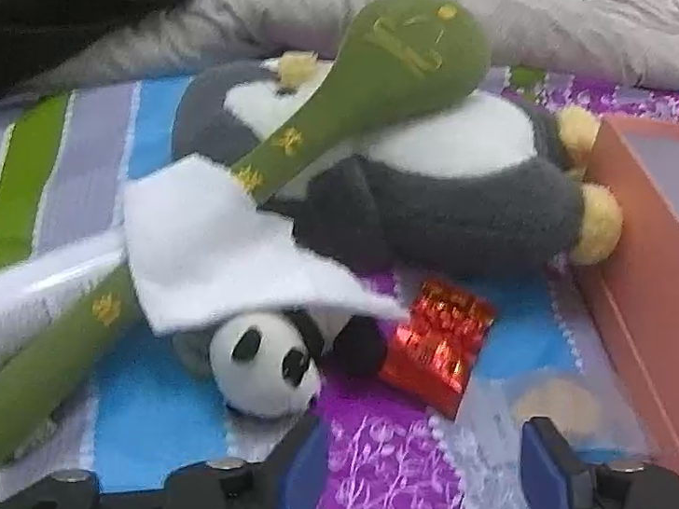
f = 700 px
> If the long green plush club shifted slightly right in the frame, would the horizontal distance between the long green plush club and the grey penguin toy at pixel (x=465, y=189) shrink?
Yes
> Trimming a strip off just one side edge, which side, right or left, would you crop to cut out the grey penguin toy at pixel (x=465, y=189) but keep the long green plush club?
Right
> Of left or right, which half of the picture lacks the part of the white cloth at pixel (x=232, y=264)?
Right
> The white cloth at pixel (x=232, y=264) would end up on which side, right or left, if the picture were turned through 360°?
Left
